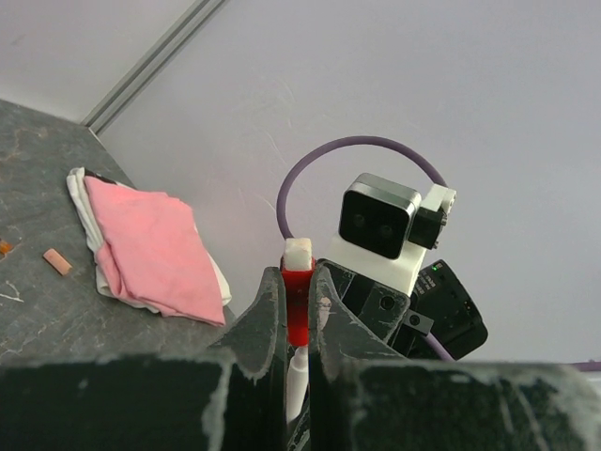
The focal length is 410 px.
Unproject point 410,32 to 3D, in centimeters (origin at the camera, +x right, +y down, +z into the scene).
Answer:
(18.4, -32.1, 67.0)

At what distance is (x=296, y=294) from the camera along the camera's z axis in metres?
0.11

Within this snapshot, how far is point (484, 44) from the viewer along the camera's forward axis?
643mm

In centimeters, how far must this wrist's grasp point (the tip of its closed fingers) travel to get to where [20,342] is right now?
32.7

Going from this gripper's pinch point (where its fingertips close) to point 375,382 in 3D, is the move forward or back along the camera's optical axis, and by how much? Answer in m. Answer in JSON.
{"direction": "back", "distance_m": 0.117}

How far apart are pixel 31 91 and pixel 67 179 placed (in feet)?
0.66

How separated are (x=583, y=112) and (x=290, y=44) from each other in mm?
487

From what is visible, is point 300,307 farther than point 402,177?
No

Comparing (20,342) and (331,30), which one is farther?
(331,30)

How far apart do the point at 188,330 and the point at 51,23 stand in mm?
481

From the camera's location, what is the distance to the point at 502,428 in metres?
0.03

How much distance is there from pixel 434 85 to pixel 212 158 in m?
0.41

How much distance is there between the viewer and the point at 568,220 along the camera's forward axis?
24.36 inches

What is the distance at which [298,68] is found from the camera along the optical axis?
28.21 inches

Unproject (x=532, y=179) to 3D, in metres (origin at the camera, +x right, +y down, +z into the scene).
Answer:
(0.365, -0.072, 0.629)

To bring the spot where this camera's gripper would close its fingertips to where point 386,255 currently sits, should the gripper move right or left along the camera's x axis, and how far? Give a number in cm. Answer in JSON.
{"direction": "right", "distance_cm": 5.3}

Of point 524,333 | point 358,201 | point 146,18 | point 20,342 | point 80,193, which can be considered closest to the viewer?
point 358,201

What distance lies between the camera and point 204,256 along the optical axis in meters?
0.68

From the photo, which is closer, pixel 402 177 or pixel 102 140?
pixel 402 177

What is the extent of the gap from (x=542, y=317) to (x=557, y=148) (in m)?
0.26

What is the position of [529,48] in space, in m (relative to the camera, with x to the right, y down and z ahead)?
(0.359, -0.278, 0.628)

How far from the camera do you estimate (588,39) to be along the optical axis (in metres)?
0.61

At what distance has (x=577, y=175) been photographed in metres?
0.61

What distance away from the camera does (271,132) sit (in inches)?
28.73

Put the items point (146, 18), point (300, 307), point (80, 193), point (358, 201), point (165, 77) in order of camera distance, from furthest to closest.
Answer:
point (165, 77) → point (146, 18) → point (80, 193) → point (358, 201) → point (300, 307)

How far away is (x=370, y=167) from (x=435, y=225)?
18.38 inches

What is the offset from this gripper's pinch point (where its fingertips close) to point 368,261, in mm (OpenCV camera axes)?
(42, 3, 103)
